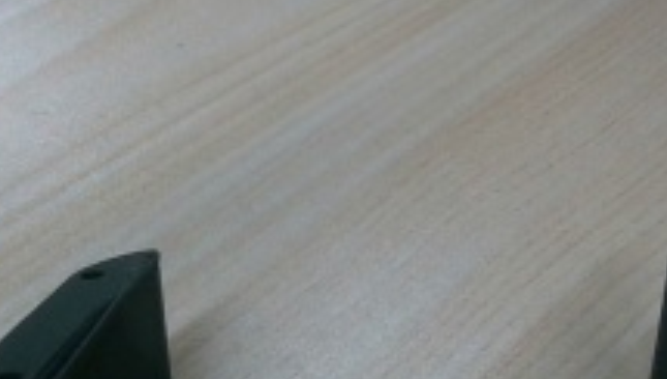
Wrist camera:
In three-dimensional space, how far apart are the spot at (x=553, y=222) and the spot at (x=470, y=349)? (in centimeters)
about 2.9 cm
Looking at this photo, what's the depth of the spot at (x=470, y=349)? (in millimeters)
about 106 mm
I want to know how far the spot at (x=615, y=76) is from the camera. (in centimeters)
about 13.8 cm
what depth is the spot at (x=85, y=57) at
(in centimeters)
about 14.3 cm
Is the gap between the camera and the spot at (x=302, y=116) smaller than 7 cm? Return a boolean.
false
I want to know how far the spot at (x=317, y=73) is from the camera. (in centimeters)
about 13.9 cm
